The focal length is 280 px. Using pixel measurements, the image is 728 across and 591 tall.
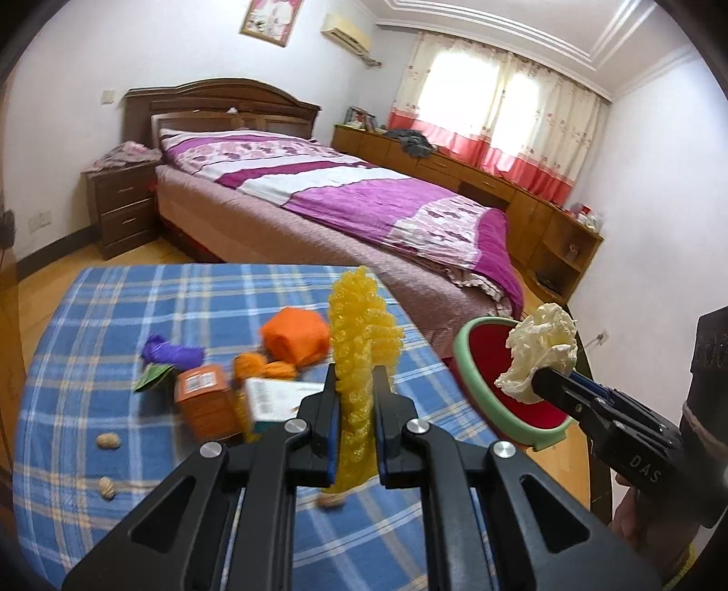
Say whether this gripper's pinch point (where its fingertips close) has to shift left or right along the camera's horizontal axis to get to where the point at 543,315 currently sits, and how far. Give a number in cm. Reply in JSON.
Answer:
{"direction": "right", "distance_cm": 12.6}

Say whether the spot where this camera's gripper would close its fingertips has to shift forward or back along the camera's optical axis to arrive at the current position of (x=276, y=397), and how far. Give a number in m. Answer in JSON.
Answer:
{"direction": "forward", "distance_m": 0.089}

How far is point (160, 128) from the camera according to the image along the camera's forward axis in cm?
118.7

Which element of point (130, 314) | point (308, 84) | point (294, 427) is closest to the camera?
point (294, 427)

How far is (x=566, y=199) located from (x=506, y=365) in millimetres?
3202

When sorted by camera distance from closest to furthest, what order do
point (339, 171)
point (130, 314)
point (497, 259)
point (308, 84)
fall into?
point (130, 314) → point (497, 259) → point (339, 171) → point (308, 84)

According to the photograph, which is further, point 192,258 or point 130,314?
point 192,258

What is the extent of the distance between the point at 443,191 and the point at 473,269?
1.461 m

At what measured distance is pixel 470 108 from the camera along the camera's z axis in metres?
2.560

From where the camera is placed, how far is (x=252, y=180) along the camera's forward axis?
1.111m

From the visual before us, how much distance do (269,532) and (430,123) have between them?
3717mm

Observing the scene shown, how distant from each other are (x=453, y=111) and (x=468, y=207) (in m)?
1.970

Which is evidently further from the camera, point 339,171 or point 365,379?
point 339,171

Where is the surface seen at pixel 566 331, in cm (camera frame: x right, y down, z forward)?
(13.2, 2.0, 14.3)

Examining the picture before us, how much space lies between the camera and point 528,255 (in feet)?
8.190

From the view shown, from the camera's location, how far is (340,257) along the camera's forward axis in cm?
87.8

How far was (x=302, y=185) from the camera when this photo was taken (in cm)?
116.4

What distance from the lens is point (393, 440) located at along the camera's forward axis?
7.2 centimetres

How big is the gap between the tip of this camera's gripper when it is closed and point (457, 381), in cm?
27.4

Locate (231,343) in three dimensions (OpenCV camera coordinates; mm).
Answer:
(-156, 51, 310)

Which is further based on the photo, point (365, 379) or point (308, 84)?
point (308, 84)

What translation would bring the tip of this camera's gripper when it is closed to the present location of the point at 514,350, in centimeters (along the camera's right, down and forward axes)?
(10.4, -0.1, 3.6)

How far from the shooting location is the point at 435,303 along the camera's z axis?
31.36 inches

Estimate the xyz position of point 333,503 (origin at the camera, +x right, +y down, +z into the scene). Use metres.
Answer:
(-0.022, 0.168, 0.186)

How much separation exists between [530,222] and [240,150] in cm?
269.7

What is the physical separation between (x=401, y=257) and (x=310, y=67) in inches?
105.53

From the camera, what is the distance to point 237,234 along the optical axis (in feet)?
3.403
